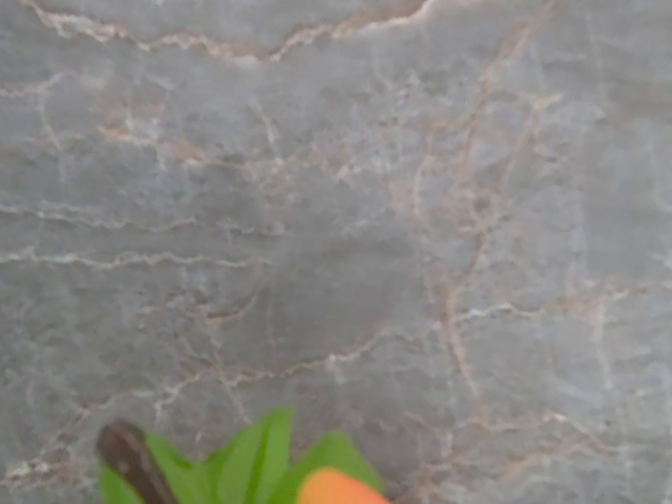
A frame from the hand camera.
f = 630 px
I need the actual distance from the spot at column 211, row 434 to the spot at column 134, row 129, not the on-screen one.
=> 2.0 in
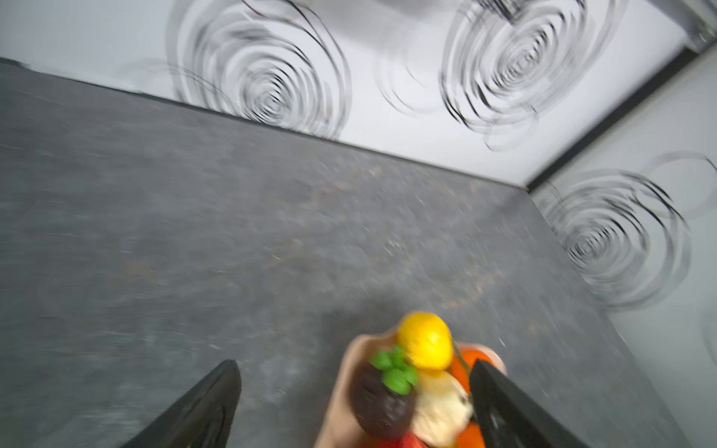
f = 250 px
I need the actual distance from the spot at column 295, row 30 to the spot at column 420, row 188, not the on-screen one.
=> 14.1 in
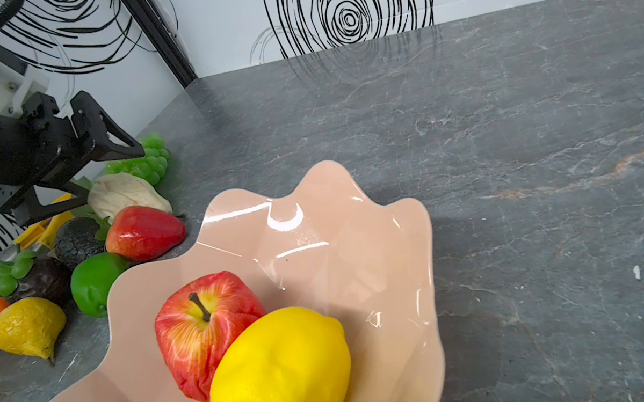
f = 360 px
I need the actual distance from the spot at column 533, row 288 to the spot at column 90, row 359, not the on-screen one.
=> 15.1 in
